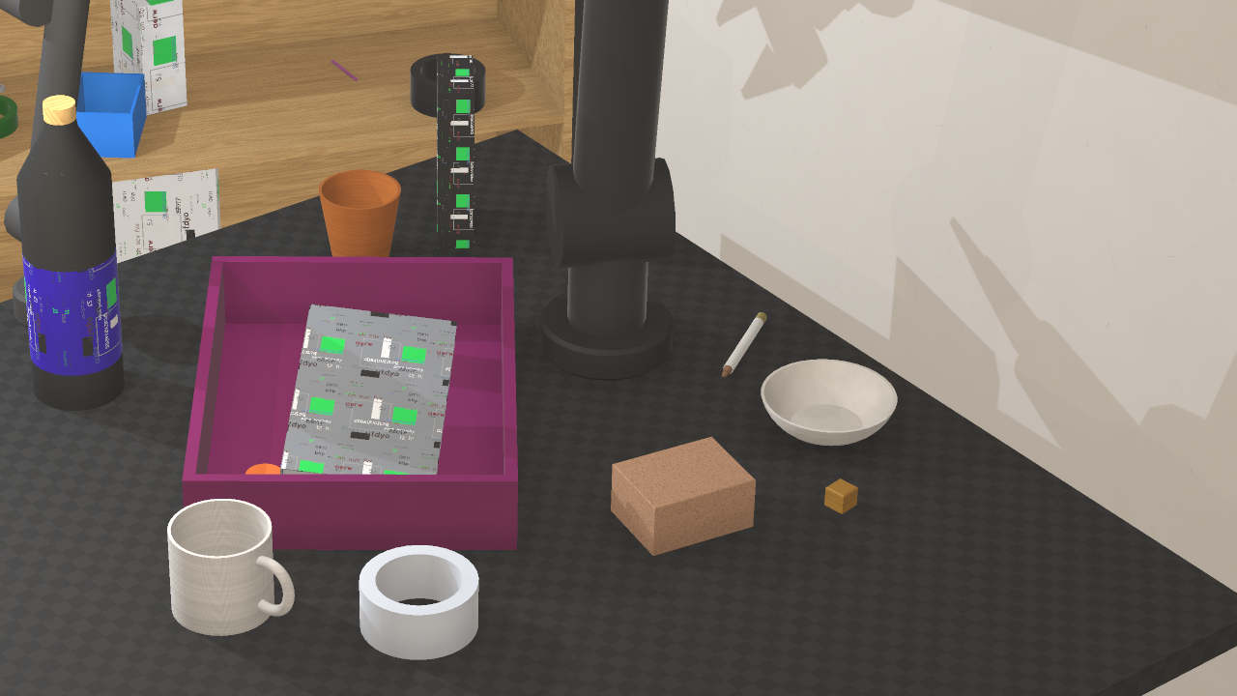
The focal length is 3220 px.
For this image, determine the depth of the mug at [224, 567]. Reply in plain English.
I'd estimate 277 cm.
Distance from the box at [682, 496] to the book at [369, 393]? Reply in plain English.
I get 32 cm.
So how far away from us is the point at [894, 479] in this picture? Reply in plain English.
The depth is 304 cm.
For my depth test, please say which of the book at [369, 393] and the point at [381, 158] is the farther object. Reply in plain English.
Farther: the point at [381, 158]
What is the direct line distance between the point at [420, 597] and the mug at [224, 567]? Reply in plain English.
About 19 cm, straight-line.
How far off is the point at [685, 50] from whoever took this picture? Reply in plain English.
Approximately 367 cm.
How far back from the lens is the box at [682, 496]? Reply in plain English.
That's 291 cm.
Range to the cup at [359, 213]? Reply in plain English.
330 cm from the camera.
